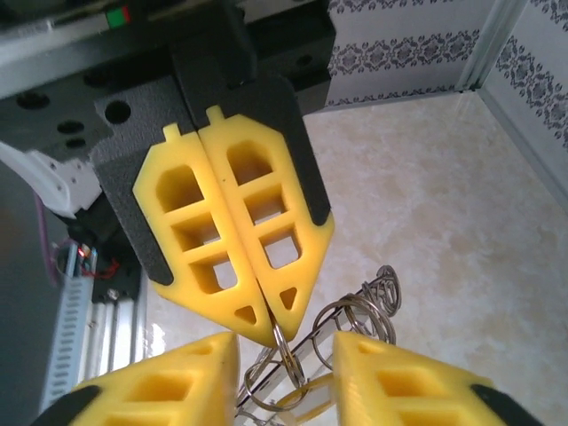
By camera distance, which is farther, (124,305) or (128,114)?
(124,305)

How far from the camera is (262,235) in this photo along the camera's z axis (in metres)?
0.090

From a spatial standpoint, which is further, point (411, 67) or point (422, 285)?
point (411, 67)

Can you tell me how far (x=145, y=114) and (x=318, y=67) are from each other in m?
0.070

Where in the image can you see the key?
(302, 402)

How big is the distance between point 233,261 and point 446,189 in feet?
2.028

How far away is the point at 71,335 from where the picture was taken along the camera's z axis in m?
0.501

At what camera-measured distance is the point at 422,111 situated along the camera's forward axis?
73.9cm

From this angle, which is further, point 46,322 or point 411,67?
point 411,67

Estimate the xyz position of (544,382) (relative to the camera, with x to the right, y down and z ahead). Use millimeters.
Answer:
(339, 217, 450)

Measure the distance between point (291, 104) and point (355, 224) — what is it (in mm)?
518

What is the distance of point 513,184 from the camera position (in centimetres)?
62.7

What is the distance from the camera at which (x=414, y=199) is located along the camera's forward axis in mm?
616

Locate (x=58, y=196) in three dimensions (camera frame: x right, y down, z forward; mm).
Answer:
(-267, -24, 408)

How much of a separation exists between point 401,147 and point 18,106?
677 mm

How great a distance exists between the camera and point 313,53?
0.384 feet

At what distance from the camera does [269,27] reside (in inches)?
4.24

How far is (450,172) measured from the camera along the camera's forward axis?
646 mm
